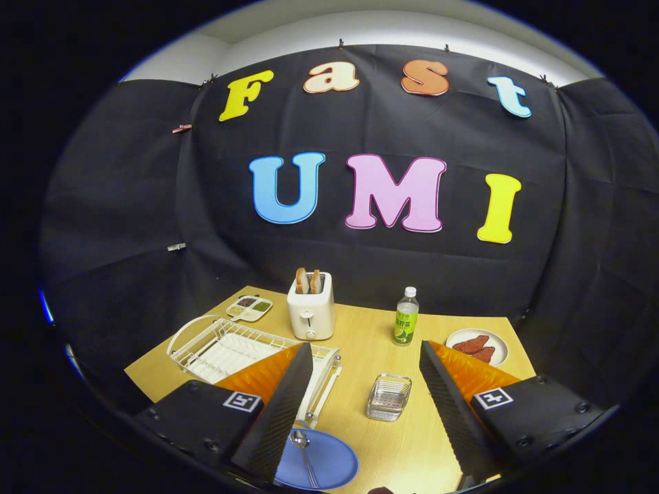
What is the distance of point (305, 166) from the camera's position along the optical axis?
0.814 metres

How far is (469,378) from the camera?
7.4cm

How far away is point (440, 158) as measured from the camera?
672 mm

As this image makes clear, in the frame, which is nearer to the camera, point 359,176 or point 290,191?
point 359,176

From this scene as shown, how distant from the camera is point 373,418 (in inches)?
12.75

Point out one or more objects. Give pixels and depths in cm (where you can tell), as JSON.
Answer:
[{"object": "wooden table", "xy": [364, 342], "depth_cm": 61.0}, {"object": "white toaster", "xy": [311, 309], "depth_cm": 58.9}, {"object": "small wire basket", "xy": [388, 396]}, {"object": "green-labelled bottle", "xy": [406, 318], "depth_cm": 54.3}, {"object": "small sectioned dish", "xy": [250, 309], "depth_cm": 78.0}, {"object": "white wire dish rack", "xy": [225, 346]}]

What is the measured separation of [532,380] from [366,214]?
0.785m

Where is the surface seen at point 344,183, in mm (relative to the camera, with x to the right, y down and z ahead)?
(50, -267, 793)

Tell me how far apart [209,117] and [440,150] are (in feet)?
3.774

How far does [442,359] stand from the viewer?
0.329 ft

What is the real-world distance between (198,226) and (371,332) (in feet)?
3.246

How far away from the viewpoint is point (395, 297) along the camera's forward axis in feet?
2.825

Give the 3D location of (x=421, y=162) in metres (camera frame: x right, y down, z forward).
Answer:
(0.310, -0.348, 0.697)

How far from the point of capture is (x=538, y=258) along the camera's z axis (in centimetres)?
64.2

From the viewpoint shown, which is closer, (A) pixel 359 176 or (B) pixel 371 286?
(A) pixel 359 176

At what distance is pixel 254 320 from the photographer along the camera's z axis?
71.5cm

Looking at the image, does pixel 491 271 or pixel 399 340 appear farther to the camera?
pixel 491 271

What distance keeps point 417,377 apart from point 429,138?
0.874 meters
